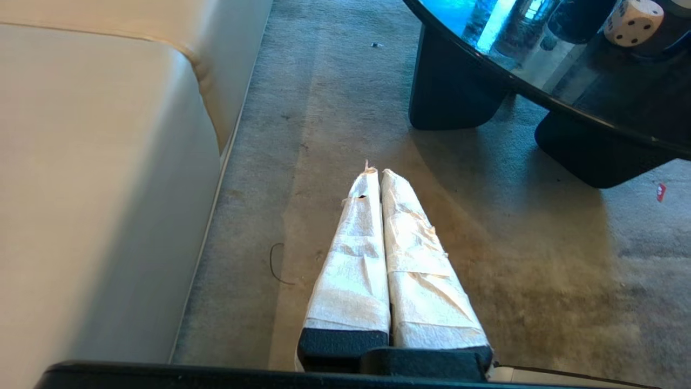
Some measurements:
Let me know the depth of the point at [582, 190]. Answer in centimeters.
Around 94.6 cm

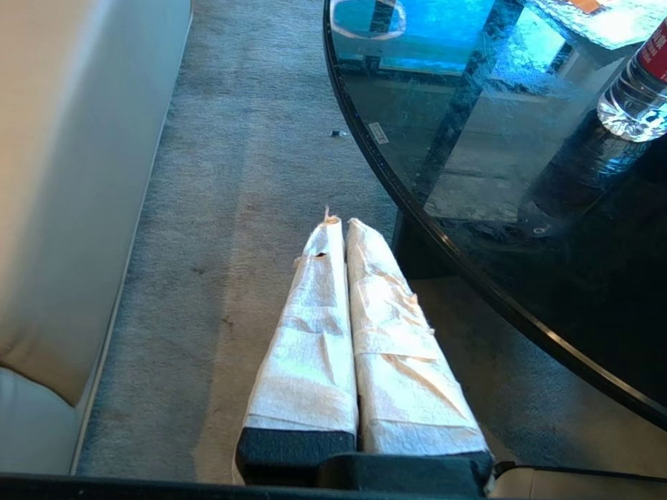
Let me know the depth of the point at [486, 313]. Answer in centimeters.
Around 84.1 cm

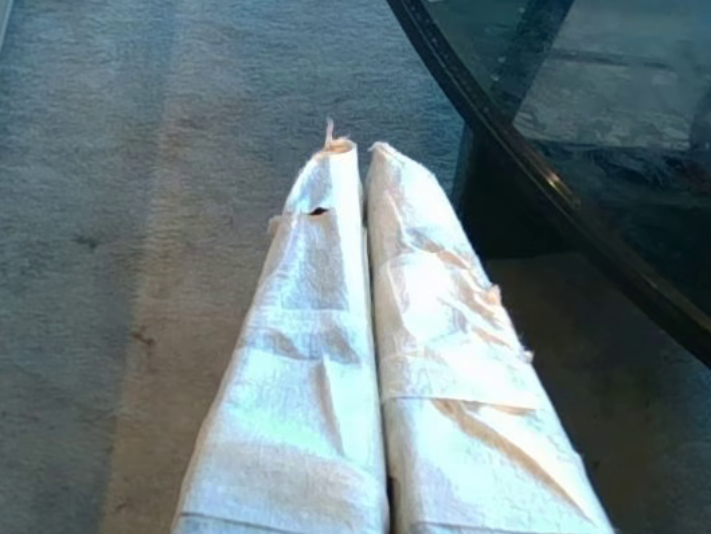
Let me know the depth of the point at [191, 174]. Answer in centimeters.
Around 85.2 cm

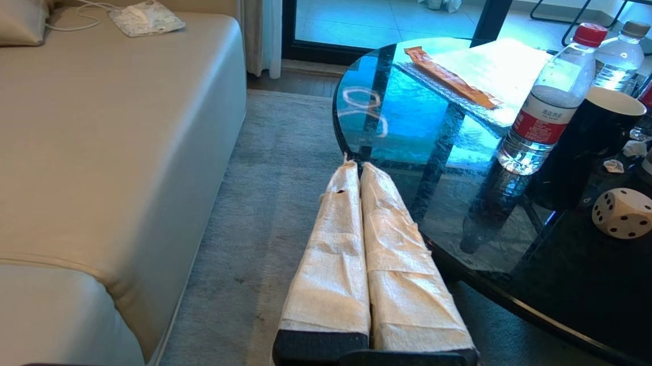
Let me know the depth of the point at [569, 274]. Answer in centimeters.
Around 43.1 cm

